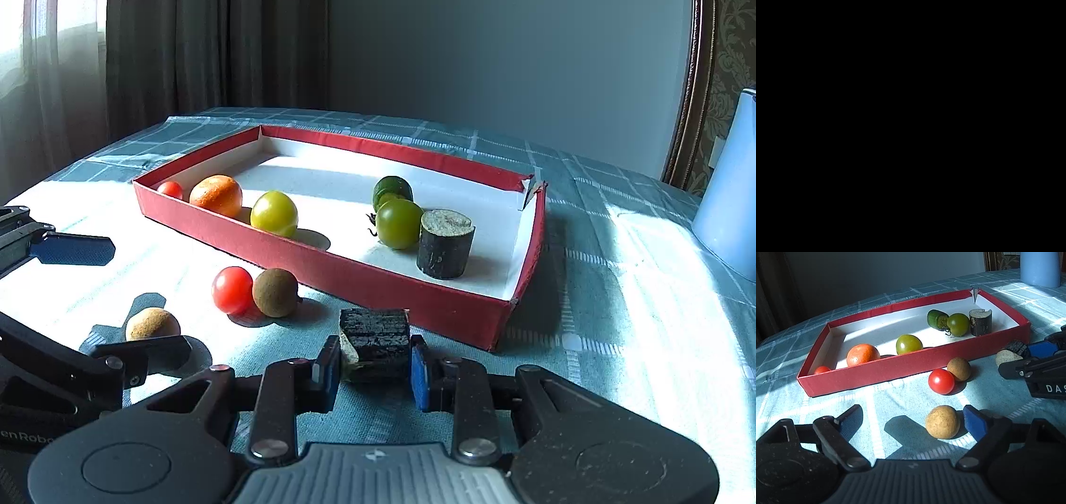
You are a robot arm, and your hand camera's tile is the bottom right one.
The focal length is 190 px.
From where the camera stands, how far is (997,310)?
29.9 cm

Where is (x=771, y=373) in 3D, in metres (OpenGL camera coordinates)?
(-0.277, 0.002, -0.308)

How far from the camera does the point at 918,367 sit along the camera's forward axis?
0.731 feet

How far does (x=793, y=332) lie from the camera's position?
449mm

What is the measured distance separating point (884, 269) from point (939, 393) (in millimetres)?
1064

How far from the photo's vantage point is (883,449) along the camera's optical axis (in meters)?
0.159

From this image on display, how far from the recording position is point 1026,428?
0.084 metres

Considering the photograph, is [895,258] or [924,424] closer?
[924,424]

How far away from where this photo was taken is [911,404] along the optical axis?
196 mm

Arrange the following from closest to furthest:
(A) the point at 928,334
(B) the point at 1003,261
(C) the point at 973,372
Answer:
(C) the point at 973,372 < (A) the point at 928,334 < (B) the point at 1003,261

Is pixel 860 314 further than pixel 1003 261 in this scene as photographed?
No

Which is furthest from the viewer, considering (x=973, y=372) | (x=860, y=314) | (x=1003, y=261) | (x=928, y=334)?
(x=1003, y=261)

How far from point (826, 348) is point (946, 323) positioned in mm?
215

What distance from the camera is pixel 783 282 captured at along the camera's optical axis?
3.011ft

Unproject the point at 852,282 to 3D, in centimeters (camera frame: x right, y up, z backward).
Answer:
(-36.6, 58.4, -104.4)

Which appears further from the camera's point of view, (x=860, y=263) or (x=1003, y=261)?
(x=860, y=263)

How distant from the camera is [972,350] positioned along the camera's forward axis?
0.717ft

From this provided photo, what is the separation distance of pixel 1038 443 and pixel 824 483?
0.081 m

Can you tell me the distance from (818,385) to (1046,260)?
0.657 m

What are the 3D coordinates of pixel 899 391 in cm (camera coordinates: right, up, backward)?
(-1.3, -1.5, -21.5)

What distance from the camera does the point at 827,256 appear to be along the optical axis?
926mm

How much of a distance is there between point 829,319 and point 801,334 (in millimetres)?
88

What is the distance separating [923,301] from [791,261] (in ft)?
3.781
